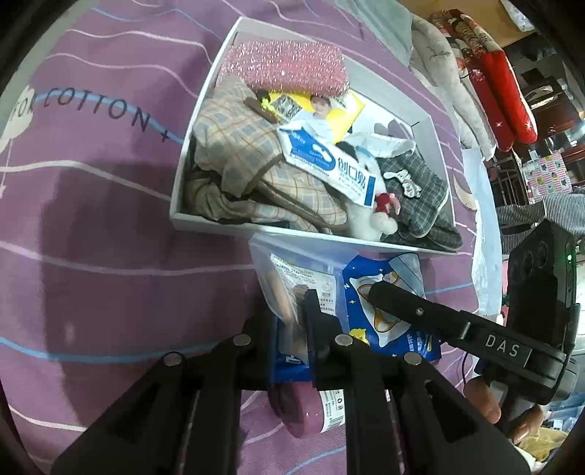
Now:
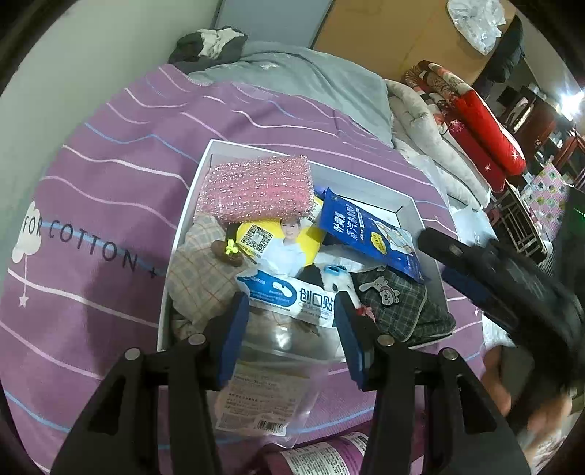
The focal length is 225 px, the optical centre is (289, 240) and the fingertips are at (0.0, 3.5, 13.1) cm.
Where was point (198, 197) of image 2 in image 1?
[221, 66]
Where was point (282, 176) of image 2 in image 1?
[318, 57]
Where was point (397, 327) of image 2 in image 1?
[417, 219]
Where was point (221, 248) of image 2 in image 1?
[256, 104]
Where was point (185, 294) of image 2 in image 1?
[220, 136]
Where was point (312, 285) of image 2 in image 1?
[349, 157]
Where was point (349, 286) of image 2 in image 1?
[377, 170]
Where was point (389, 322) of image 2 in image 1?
[410, 211]
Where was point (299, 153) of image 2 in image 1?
[331, 45]
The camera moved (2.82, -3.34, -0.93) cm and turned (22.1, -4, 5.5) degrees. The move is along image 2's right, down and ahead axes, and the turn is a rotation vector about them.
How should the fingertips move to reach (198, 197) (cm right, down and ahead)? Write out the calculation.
Match in image 1: (221, 66)
Lens distortion: too large to triangulate
Depth ≈ 17.9 cm
Right of the camera ≈ -7.8 cm
Down from the camera ≈ -3.7 cm
From the fingertips = (right, down, depth) - fingertips = (-7.8, -3.7, 17.9) - (0.0, 3.5, 13.1) = (-7.8, -7.2, 4.8) cm
Would the fingertips close on that exact spot? no
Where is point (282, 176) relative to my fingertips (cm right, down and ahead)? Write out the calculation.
Match in image 1: (318, 57)
Lens distortion: significant, but it mostly cancels in the depth
Without the rotation = (318, 57) rotated by (-22.1, 4, -5.5) degrees = (316, 168)
Shift in x = 316 - 282 = 34 px
Pixels from centre = 316 - 289 = 27 px
Depth = (focal length × move right - pixels from centre × move ahead) / shift = (225 × 2.82 - 27 × (-0.93)) / 34 = (634.5 - (-25.11)) / 34 = 659.61 / 34 = 19.4 cm
Right of the camera ≈ -0.6 cm
Down from the camera ≈ -5.7 cm
From the fingertips = (right, down, depth) - fingertips = (-0.6, -5.7, 19.4) - (0.0, 3.5, 13.1) = (-0.6, -9.2, 6.3) cm
Would the fingertips close on that exact spot? no
